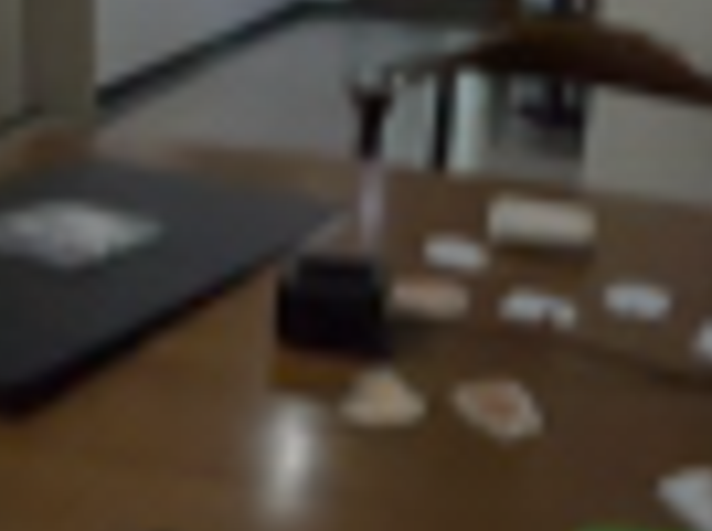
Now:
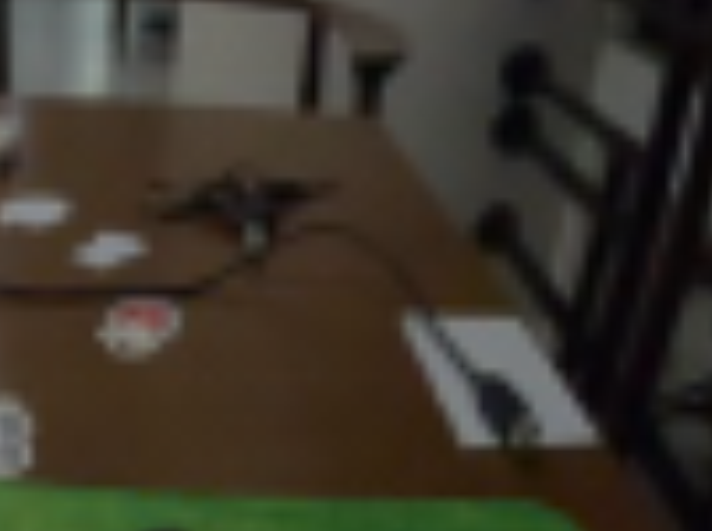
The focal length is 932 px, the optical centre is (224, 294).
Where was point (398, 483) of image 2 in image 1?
out of view
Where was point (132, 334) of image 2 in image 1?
out of view
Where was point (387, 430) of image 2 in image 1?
out of view
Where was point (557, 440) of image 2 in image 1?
out of view
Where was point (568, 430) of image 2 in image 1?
out of view
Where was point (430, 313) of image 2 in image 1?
out of view
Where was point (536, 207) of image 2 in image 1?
out of view
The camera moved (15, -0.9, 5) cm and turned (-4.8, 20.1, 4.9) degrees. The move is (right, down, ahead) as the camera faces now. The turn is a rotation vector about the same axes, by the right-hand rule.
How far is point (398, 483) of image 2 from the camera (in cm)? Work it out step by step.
In image 1: out of view, so can't triangulate
Depth by eye ≈ 31.4 cm
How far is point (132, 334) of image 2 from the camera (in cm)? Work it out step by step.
In image 1: out of view, so can't triangulate
Depth by eye ≈ 38.6 cm
